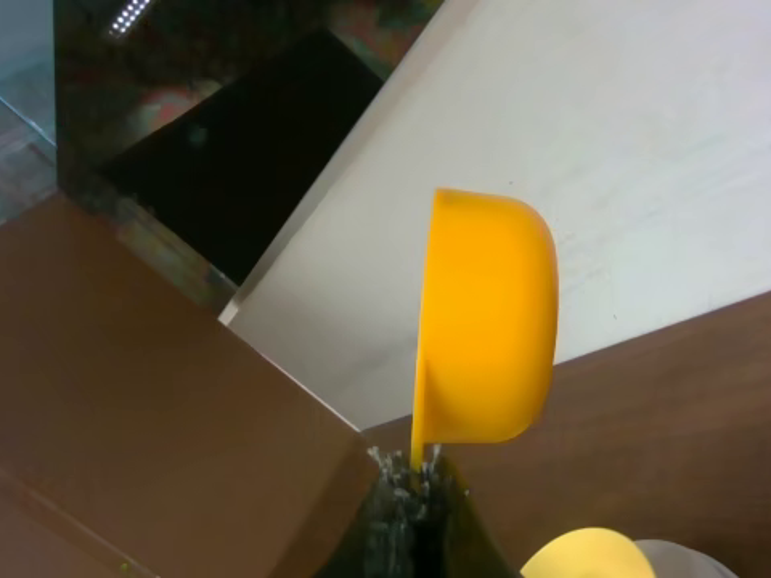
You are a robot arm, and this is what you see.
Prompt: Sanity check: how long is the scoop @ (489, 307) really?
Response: Somewhere around 5.5 centimeters.

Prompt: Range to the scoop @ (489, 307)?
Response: Roughly 10.3 centimeters from the viewpoint.

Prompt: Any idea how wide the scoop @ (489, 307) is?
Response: I'd put it at 2.9 centimeters.

